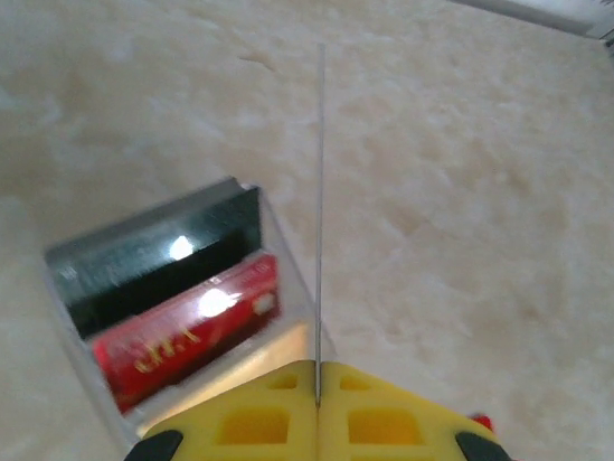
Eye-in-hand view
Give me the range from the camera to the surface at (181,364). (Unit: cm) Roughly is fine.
20 cm
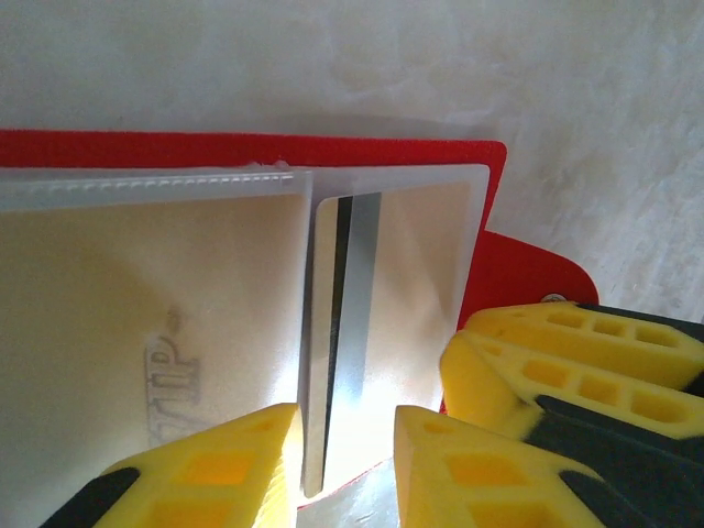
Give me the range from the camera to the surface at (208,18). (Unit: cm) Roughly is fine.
7 cm
